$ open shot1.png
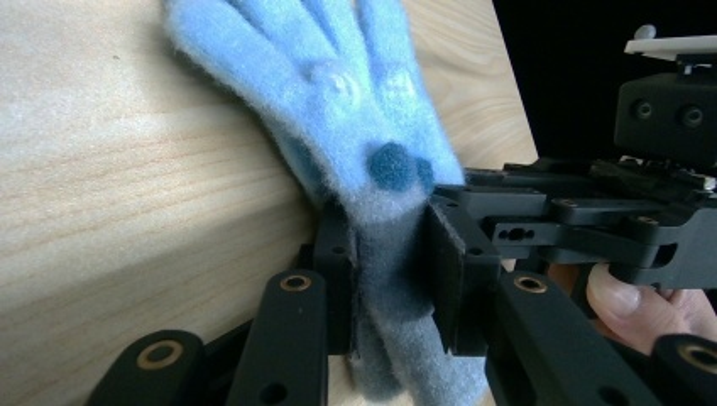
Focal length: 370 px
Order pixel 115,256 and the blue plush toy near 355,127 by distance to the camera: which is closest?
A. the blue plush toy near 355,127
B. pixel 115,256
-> B
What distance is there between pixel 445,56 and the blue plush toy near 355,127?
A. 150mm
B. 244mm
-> A
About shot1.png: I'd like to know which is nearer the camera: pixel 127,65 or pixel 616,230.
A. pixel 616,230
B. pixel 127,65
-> B
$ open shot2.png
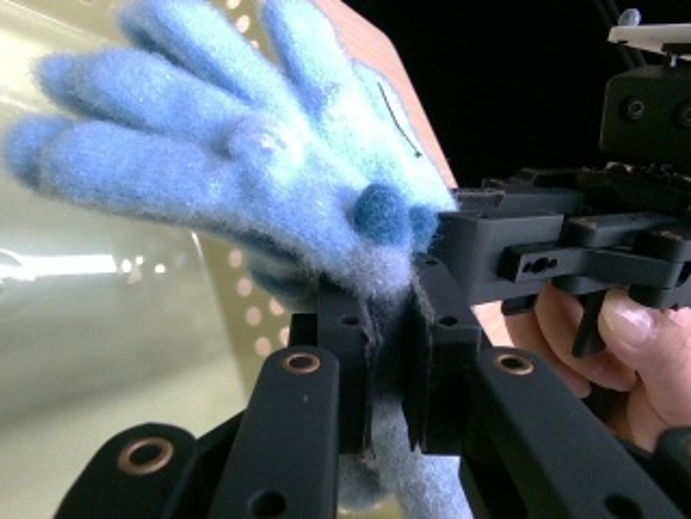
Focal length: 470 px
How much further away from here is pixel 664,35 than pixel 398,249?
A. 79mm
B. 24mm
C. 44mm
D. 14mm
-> A
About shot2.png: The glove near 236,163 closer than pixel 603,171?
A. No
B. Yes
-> B
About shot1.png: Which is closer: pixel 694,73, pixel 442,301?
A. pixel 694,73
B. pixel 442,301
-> B
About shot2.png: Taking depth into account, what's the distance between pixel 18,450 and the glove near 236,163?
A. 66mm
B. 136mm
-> B
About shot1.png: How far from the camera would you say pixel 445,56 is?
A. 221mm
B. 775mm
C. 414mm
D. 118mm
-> A
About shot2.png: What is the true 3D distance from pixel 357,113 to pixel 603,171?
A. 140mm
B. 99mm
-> A
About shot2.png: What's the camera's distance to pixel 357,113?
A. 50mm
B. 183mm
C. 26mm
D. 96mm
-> D
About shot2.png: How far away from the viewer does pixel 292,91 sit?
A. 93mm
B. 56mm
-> A
